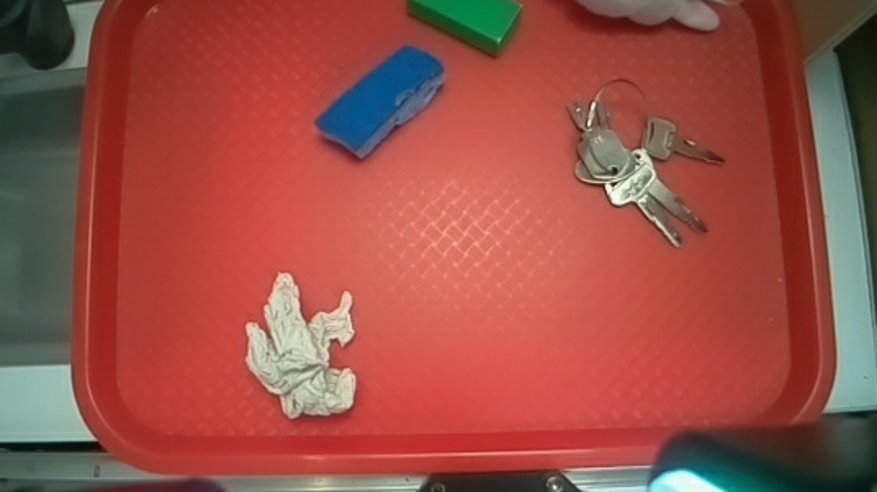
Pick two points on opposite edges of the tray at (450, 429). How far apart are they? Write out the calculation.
Physical size ≈ 40.8 cm
Opposite edges: (78, 209), (818, 198)
Size in the image = sqrt((818 - 78)^2 + (209 - 198)^2) = 740 px
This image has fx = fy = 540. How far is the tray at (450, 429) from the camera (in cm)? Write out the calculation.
Depth = focal length * physical size / size in the image = 540 * 40.8 / 740 = 29.8 cm
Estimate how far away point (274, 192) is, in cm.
29.9
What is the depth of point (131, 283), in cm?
29.3
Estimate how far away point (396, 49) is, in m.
0.308
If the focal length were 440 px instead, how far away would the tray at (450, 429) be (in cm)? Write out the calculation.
Depth = focal length * physical size / size in the image = 440 * 40.8 / 740 = 24.3 cm
